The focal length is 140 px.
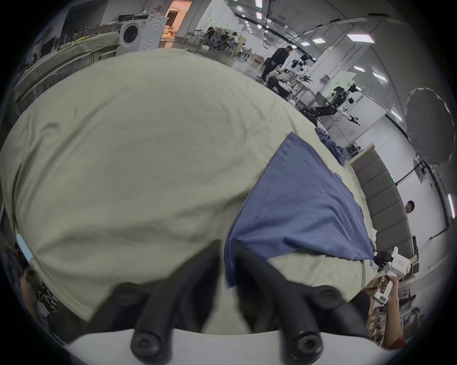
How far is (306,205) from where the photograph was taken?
0.222 meters

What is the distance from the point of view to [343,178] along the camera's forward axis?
565 millimetres

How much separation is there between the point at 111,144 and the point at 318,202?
0.371 metres

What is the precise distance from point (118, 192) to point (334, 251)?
1.228ft

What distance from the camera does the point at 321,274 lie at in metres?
0.173

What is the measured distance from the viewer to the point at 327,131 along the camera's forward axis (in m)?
2.802

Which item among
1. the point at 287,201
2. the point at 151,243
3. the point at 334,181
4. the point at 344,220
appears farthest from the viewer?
the point at 334,181

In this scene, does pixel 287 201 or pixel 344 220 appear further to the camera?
pixel 344 220

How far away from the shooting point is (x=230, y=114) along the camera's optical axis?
29.0 cm

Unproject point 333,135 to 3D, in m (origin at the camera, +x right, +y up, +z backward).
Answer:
(2.604, 1.180, -2.535)

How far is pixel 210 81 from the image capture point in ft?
1.229

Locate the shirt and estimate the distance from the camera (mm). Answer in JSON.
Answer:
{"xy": [296, 198], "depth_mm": 218}

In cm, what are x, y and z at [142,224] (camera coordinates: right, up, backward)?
(-8.4, -4.0, -11.0)

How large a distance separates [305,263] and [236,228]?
0.148 m

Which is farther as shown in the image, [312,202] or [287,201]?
[312,202]

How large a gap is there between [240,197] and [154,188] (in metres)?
0.108

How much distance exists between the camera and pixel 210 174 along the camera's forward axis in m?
0.178

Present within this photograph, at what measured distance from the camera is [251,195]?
185mm
